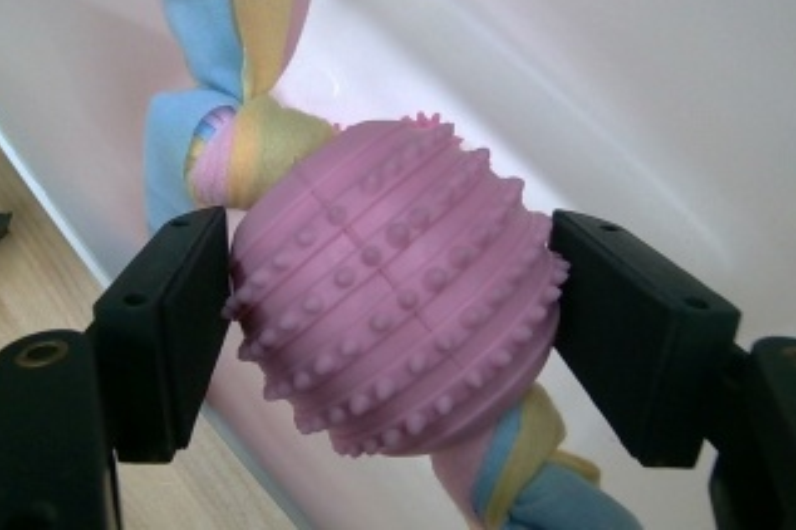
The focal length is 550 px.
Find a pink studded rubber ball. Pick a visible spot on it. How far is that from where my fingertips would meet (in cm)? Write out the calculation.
Where the fingertips would meet: at (383, 260), depth ≈ 11.2 cm
Pink studded rubber ball: at (398, 272), depth ≈ 7.9 cm
Forward = object depth - fingertip depth = 7.9 - 11.2 = -3.3 cm
Right of the fingertips ≈ -0.1 cm
Down from the fingertips ≈ 0.0 cm
Straight-line distance = √(forward² + right² + down²) = √((-3.3)² + (-0.1)² + 0.0²) = 3.3 cm
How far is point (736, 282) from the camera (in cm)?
22.0
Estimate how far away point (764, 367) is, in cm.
6.2
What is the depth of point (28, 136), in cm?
12.7
